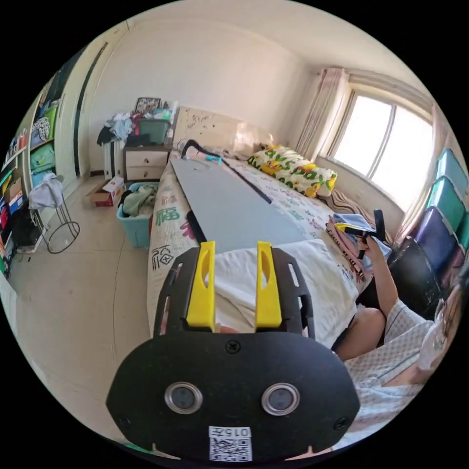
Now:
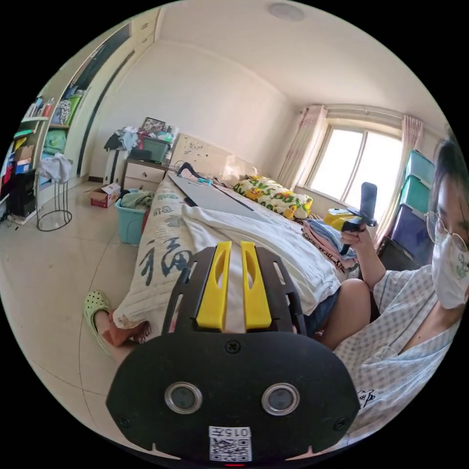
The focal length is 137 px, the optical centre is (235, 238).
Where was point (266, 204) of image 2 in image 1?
[285, 181]
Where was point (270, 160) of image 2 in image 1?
[286, 125]
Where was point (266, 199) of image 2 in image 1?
[284, 174]
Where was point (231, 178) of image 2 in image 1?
[244, 147]
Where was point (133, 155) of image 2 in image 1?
[130, 142]
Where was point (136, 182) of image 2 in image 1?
[139, 170]
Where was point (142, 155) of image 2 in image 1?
[140, 139]
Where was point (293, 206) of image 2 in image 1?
[316, 185]
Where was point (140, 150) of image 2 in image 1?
[137, 135]
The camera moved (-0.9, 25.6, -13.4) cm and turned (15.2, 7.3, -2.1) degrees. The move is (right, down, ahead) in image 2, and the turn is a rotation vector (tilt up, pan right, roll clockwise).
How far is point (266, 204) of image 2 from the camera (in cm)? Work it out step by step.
In image 1: (285, 181)
Lens distortion: too large to triangulate
Estimated depth: about 208.4 cm
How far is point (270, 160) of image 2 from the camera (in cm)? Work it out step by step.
In image 1: (286, 125)
Lens distortion: too large to triangulate
Estimated depth: about 335.8 cm
